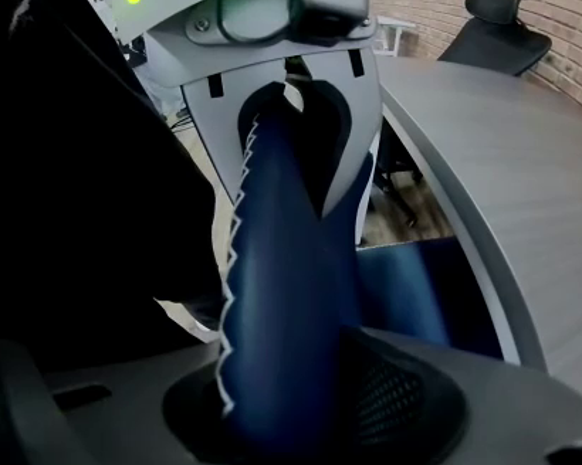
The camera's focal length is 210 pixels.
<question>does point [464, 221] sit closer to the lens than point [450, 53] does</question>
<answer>Yes.</answer>
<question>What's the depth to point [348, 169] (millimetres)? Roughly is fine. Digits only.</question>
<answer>126</answer>
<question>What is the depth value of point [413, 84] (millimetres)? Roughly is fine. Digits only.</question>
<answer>259</answer>
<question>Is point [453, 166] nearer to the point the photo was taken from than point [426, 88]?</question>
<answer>Yes.</answer>
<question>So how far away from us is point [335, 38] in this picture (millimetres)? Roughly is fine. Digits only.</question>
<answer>73</answer>
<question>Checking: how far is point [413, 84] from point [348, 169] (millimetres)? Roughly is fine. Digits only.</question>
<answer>282</answer>
